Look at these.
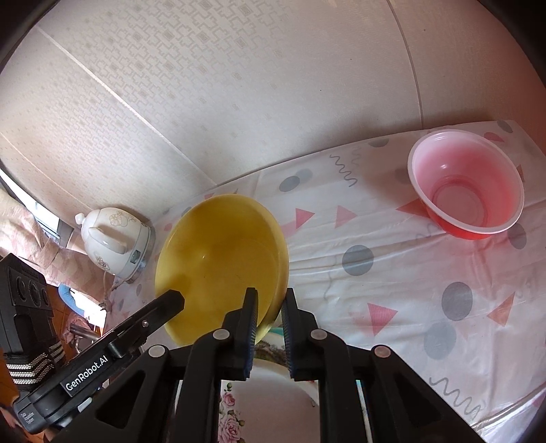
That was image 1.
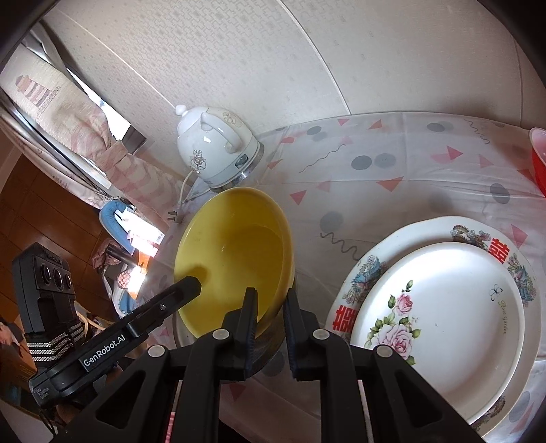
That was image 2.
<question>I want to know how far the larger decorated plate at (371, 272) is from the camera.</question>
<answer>Maybe 15.7 cm.</answer>
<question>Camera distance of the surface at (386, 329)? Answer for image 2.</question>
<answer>14.1 cm or so.</answer>
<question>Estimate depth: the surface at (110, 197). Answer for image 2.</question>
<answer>Around 151.1 cm.</answer>
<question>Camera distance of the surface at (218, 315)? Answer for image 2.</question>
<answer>About 16.8 cm.</answer>
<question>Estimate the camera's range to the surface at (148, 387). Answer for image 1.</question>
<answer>Estimated at 4.5 cm.</answer>
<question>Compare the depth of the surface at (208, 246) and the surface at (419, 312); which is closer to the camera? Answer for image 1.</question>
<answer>The surface at (419, 312), I think.</answer>
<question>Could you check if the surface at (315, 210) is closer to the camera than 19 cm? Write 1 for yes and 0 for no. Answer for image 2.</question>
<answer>0</answer>
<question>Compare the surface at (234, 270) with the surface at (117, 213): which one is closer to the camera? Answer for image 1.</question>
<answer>It's the surface at (234, 270).</answer>
